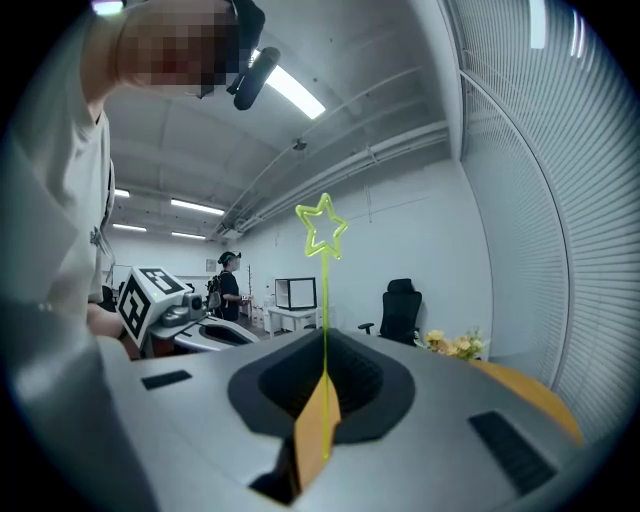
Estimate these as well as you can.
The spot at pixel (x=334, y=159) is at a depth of 8.6 feet.
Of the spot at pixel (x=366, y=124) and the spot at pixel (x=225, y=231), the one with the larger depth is the spot at pixel (x=225, y=231).
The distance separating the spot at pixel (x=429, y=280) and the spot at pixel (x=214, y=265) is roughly 22.1 feet.
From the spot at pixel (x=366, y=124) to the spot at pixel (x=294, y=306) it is 10.2 feet.
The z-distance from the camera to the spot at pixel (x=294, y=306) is 7.1 feet.
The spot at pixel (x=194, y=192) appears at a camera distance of 11.1 feet.
